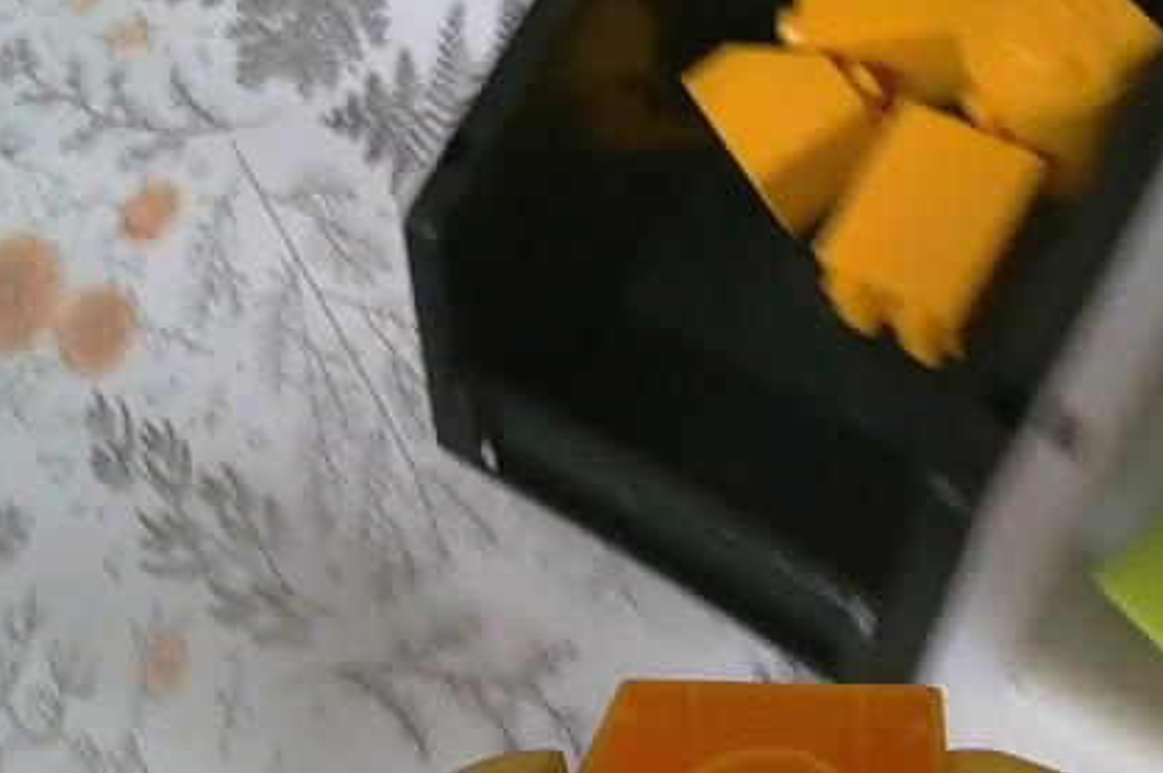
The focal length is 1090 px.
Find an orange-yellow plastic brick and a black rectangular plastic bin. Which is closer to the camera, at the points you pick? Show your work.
Orange-yellow plastic brick: pixel (939, 198), depth ≈ 22.0 cm
Black rectangular plastic bin: pixel (635, 346), depth ≈ 26.8 cm
Comparison: 22.0 < 26.8
Answer: orange-yellow plastic brick
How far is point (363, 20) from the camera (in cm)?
32.4
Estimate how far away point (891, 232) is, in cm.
22.1
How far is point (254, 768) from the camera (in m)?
0.276
